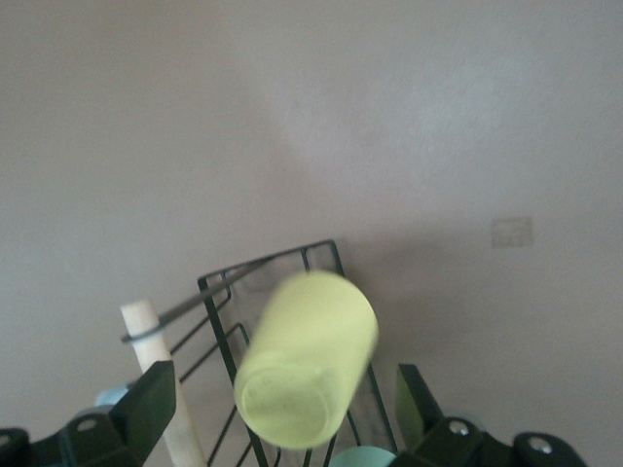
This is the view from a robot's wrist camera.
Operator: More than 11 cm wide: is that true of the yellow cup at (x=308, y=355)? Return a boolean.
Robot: false
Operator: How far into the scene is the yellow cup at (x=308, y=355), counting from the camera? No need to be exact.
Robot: About 19 cm from the camera.
